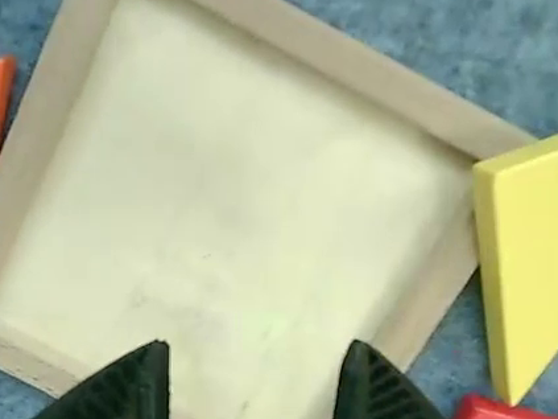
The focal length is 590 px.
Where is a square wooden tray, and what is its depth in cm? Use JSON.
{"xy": [226, 181], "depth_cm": 16.1}
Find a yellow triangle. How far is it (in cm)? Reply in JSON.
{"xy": [545, 197], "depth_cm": 14.1}
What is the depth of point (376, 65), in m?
0.144
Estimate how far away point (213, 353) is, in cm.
17.3
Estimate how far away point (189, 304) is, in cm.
17.0
